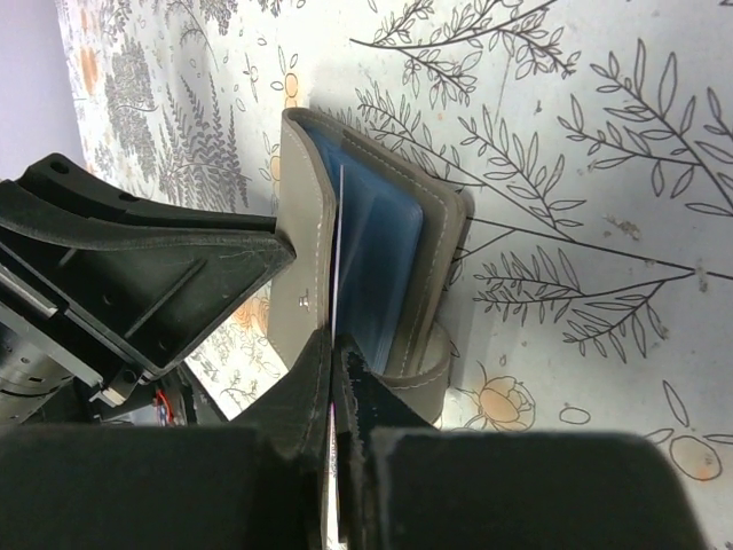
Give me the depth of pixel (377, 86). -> 6.0 inches
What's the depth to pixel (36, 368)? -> 8.4 inches
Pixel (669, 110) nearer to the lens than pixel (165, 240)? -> yes
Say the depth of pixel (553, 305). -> 4.7 inches
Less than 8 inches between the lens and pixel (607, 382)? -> yes
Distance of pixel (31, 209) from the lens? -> 7.3 inches
